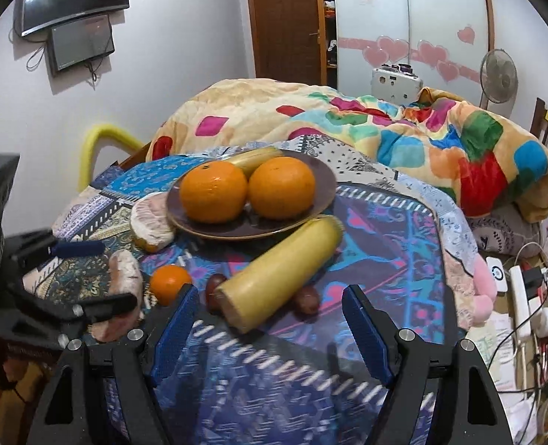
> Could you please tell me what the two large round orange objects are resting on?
They are resting on a dark, round plate.
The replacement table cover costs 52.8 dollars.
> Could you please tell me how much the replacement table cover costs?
The replacement table cover costs 52.8 dollars.
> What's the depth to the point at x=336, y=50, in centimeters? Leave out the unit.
151.3
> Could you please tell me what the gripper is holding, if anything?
Nothing that can be clearly seen.
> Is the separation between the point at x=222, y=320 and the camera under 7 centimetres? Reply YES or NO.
NO
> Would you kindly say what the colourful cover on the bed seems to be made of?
It seems to be made of soft fabric.
